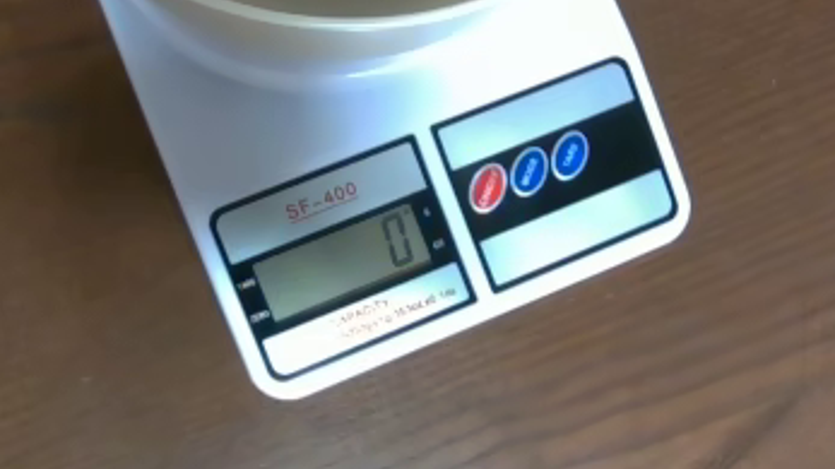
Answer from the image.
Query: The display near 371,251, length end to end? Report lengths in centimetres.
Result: Approximately 5.0 cm
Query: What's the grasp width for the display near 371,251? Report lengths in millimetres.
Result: Approximately 19 mm
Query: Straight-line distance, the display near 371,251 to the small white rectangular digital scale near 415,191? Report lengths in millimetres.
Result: Approximately 23 mm
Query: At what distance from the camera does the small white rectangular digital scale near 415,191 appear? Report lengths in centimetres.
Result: Approximately 24.0 cm
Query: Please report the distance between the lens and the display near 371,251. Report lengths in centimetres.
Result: Approximately 23.8 cm
